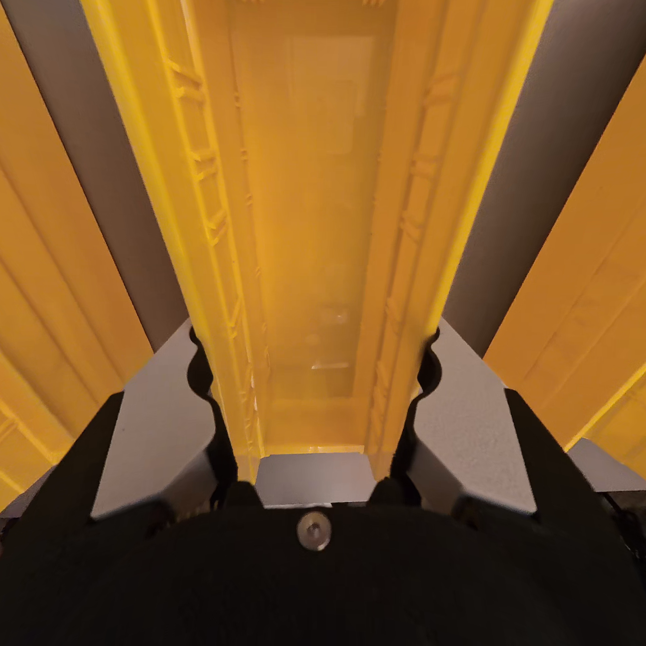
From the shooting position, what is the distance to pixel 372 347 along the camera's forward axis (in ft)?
0.626

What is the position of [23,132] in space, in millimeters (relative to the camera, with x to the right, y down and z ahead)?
(-136, -87, 131)

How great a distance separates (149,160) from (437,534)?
10.7 cm

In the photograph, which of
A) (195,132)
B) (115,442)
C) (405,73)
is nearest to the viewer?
(115,442)

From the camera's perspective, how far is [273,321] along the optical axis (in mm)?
219

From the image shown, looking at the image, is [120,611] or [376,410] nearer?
[120,611]

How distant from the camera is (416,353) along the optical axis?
123 mm

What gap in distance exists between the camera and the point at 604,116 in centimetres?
16.5

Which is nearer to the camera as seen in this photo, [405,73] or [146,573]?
[146,573]

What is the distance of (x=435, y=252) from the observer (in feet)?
0.339

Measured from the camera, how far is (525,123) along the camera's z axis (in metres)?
0.165

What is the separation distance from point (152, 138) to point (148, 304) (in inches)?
6.50

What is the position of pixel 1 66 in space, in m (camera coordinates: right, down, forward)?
(-0.137, -0.109, 0.124)

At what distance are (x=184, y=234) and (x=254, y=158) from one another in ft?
0.296

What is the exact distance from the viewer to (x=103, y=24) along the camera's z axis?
6.2 centimetres

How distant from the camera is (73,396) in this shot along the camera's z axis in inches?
5.70

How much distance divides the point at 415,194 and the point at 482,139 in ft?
0.118

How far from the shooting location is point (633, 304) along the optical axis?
138mm

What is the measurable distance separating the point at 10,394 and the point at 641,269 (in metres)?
0.381

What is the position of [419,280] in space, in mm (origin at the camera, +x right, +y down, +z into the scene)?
(38, -17, 115)

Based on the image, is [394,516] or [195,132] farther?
[195,132]

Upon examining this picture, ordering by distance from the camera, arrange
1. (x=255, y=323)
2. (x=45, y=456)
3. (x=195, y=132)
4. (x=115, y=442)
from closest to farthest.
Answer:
(x=115, y=442), (x=195, y=132), (x=255, y=323), (x=45, y=456)

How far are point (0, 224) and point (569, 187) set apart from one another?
11.64 inches
